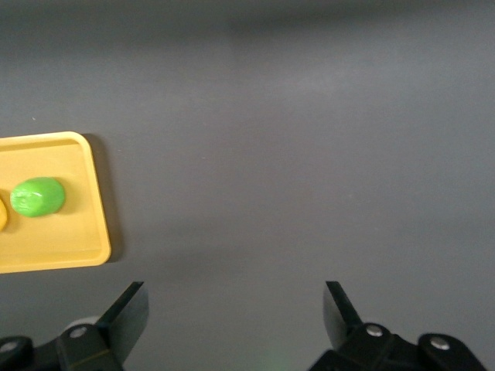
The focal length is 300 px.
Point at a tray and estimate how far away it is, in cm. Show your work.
Pixel: (67, 239)
Edge pixels: (44, 134), (55, 267)
Size in the image = sqrt((55 - 44)^2 + (267 - 134)^2) = 133 px
Actual size: about 26.3 cm
Depth = focal length * actual size / size in the image = 300 * 26.3 / 133 = 59.3 cm
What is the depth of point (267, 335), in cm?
64.7
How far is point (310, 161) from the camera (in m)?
0.571
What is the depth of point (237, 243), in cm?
60.6
